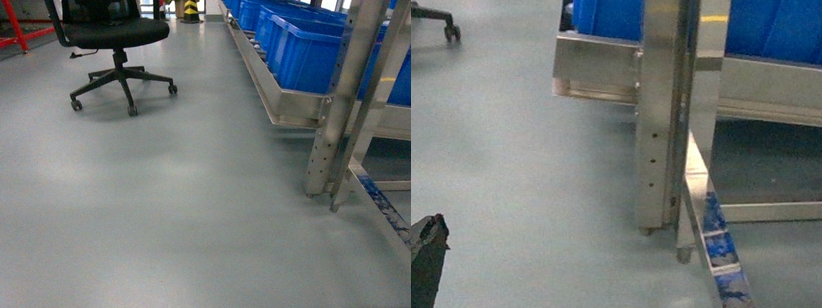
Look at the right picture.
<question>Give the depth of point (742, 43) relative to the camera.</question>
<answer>80.7 cm</answer>
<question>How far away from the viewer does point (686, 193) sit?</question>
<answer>71.8 cm</answer>
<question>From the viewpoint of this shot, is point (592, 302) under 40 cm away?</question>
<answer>no</answer>
